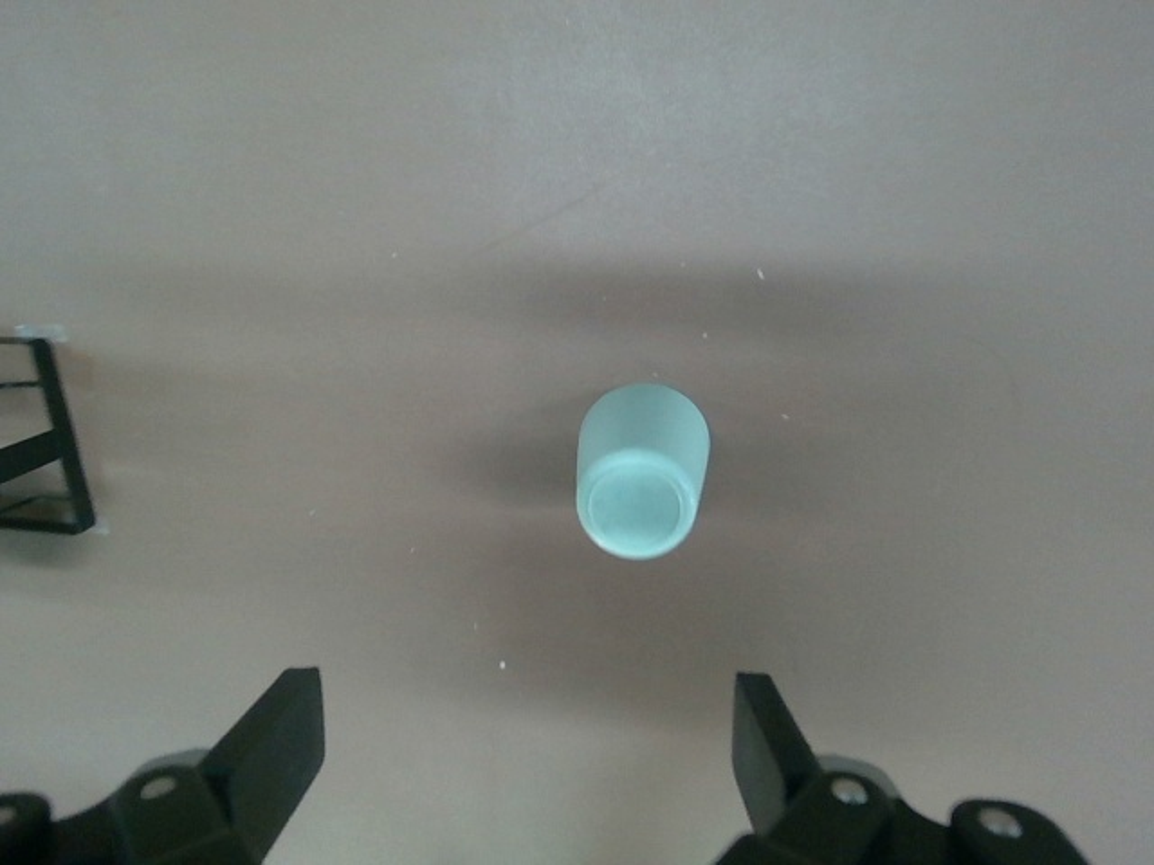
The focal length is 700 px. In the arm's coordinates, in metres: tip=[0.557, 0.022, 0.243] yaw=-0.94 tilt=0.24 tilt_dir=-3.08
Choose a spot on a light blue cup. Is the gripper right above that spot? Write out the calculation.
Light blue cup: pixel (642, 446)
Where the gripper would land: (604, 441)
Gap right in the image ≈ 0.019 m
Gap up in the image ≈ 0.001 m
Image right, in the arm's axes = (cos(yaw), sin(yaw)) = (cos(-0.94), sin(-0.94)) = (0.590, -0.808)
Image up, in the arm's axes = (-sin(yaw), cos(yaw)) = (0.808, 0.590)
Move = gap right × image right + gap up × image up = 0.019 × (0.590, -0.808) + 0.001 × (0.808, 0.590) = (0.012, -0.015) m
Target = tip + move = (0.557, 0.022) + (0.012, -0.015) = (0.569, 0.007) m
Length of the move = √(0.012² + (-0.015)²) = 0.019 m
Lined up (within 0.02 m)? 0.019 < 0.02, so yes
